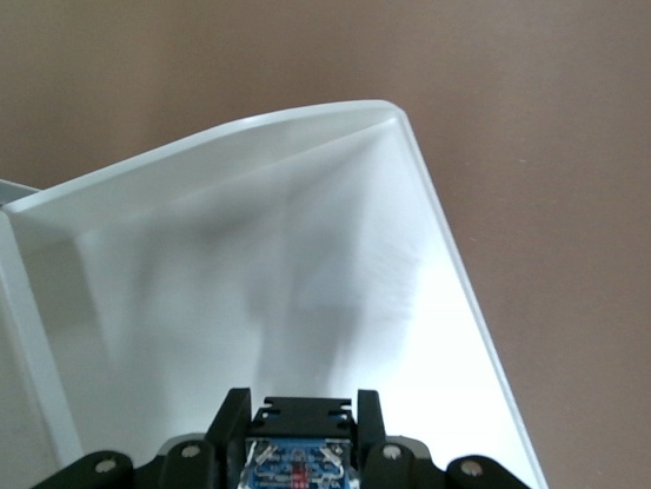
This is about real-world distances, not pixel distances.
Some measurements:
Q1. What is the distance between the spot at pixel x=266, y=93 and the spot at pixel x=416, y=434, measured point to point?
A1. about 24.3 centimetres

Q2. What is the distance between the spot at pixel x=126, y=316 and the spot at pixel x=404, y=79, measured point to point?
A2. about 23.7 centimetres

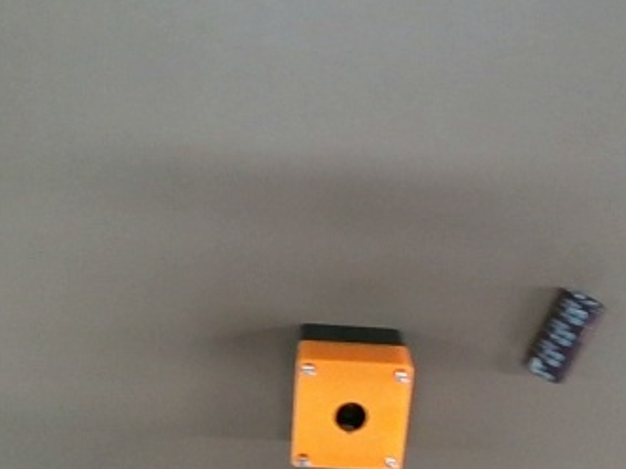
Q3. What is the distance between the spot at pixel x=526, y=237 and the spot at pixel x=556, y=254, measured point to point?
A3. about 2.5 centimetres

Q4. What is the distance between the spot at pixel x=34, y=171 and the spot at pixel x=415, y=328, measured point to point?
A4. about 27.4 centimetres

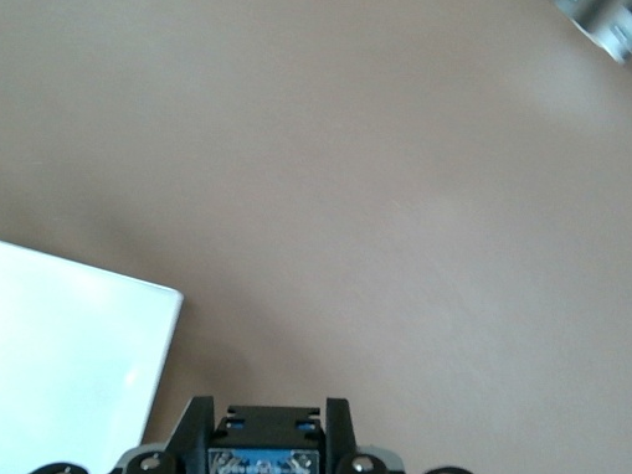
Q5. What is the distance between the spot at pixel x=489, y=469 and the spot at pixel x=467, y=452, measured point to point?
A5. about 2.3 centimetres

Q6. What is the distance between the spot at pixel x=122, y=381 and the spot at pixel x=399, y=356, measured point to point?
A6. about 24.3 centimetres

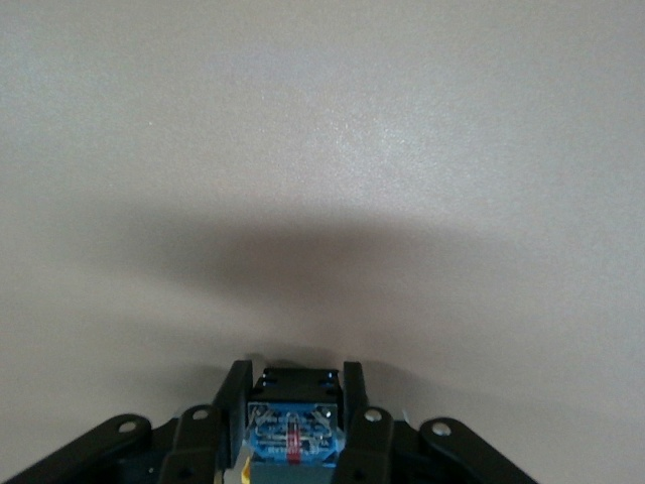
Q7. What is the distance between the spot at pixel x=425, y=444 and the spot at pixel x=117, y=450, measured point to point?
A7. about 8.2 centimetres

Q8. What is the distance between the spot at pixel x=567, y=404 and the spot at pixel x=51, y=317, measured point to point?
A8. about 22.2 centimetres

